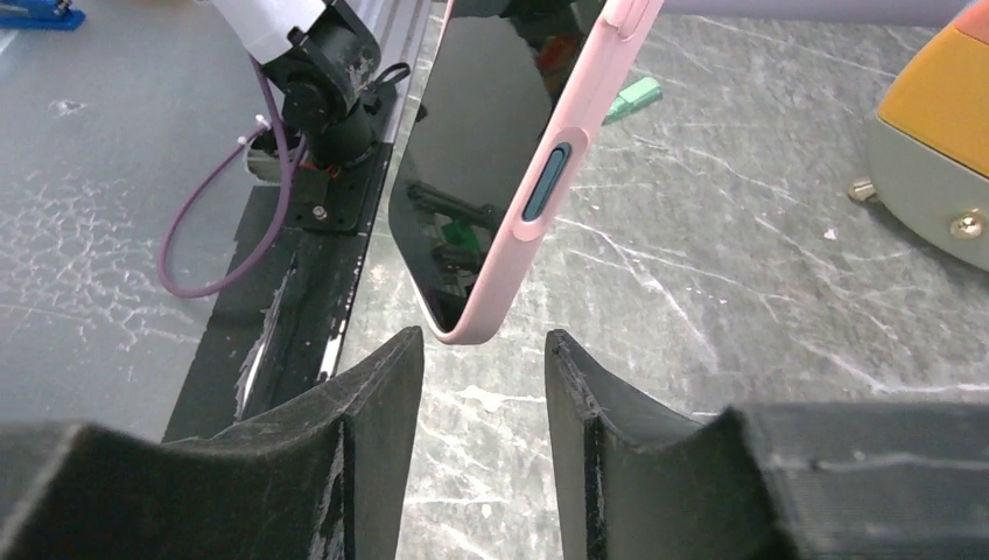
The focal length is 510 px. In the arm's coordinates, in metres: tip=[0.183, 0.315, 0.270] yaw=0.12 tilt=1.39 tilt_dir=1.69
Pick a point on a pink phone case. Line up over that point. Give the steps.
Pink phone case: pixel (623, 26)
Where the gripper would land: (484, 341)
Error right in the picture ≈ 0.028 m
Error up in the picture ≈ 0.027 m
Picture right, in the arm's axes = (cos(yaw), sin(yaw)) = (cos(0.12), sin(0.12)) = (0.993, 0.120)
Picture up, in the arm's axes = (-sin(yaw), cos(yaw)) = (-0.120, 0.993)
Move = error right × picture right + error up × picture up = 0.028 × (0.993, 0.120) + 0.027 × (-0.120, 0.993) = (0.025, 0.030) m
New position = tip + move = (0.183, 0.315) + (0.025, 0.030) = (0.208, 0.345) m
Distance to move = √(0.025² + 0.030²) = 0.039 m
Lined up already (within 0.02 m)? 0.039 ≥ 0.02, so no
